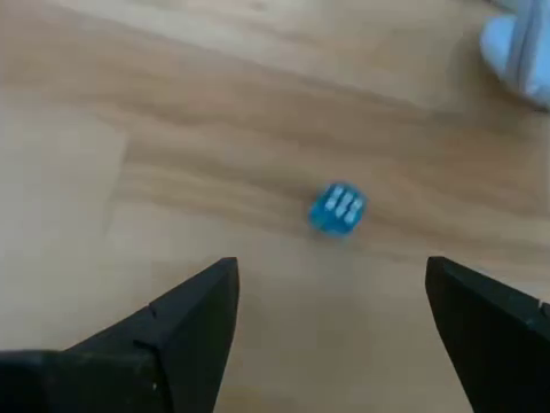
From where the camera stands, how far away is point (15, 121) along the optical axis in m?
0.128

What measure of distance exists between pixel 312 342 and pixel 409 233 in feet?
0.189

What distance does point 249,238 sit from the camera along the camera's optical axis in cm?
13.4

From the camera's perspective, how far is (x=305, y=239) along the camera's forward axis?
137 mm

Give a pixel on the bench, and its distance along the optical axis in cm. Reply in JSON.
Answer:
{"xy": [68, 137], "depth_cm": 13.0}

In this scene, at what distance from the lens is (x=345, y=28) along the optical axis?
0.521 ft

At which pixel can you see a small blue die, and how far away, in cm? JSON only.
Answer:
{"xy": [337, 209], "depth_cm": 13.0}

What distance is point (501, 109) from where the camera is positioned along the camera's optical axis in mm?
166

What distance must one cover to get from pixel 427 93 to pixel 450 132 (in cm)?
2.0

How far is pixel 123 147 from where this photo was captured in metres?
0.133

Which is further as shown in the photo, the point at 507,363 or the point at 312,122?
the point at 312,122

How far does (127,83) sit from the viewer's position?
137 mm

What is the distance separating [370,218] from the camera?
144mm

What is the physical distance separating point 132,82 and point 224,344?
0.327 ft

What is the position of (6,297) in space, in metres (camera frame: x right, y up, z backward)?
(-0.081, -0.028, -0.118)

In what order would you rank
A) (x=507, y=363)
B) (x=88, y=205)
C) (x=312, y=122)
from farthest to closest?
(x=312, y=122)
(x=88, y=205)
(x=507, y=363)

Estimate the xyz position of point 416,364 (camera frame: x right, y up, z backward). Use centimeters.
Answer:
(5.4, -6.0, -13.5)

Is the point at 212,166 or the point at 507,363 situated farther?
the point at 212,166
